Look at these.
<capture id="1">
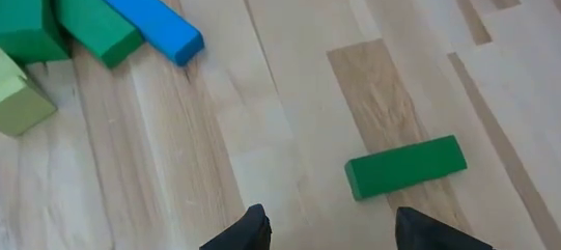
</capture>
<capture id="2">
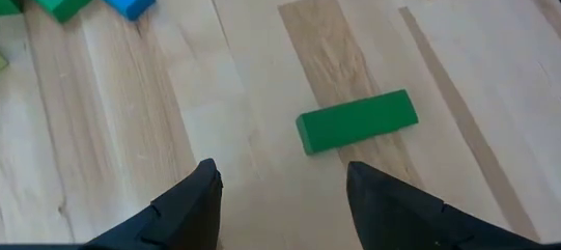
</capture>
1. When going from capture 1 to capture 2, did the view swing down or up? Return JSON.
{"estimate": "down"}
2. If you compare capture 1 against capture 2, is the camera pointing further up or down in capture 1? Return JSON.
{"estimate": "up"}
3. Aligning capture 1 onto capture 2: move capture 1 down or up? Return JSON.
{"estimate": "up"}
